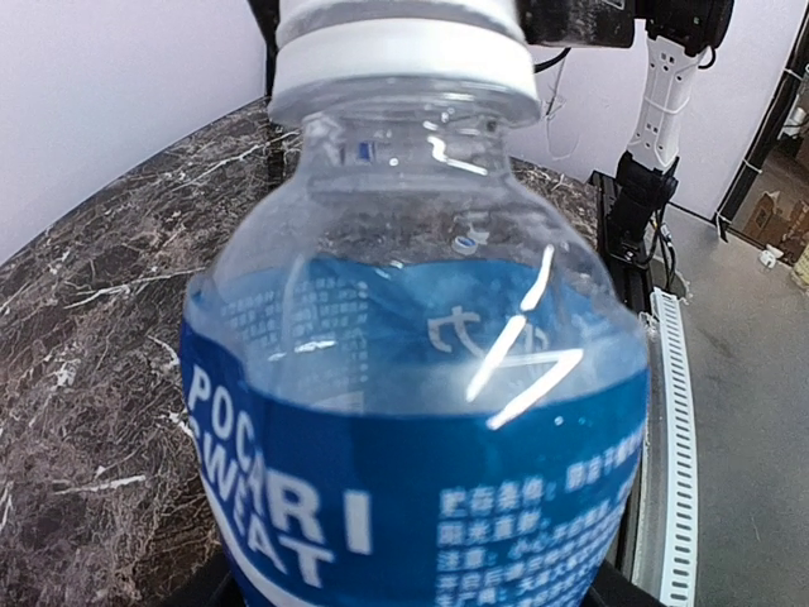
Seen from the wrist camera, the blue label is offset from the fingertips by 0.006m left.
According to the wrist camera, the blue label sits relative to the claw's center line at 0.050m up.
